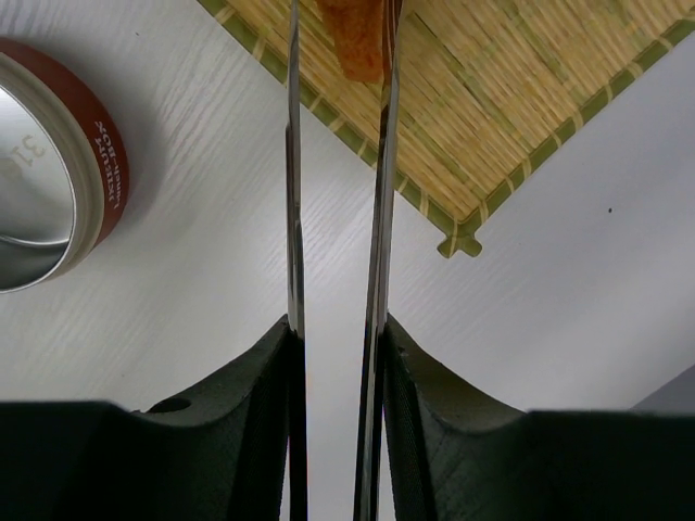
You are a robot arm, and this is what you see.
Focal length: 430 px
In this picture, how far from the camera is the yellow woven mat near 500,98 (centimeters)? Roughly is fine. Approximately 21 cm.
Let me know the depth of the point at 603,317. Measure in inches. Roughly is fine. It's about 11 in away.
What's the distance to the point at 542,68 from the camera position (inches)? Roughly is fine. Approximately 8 in.
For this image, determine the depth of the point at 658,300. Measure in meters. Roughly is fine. That's 0.28 m.
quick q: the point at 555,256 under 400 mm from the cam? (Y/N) Y
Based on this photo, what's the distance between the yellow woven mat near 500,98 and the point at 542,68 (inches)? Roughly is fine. Somewhere around 1 in.
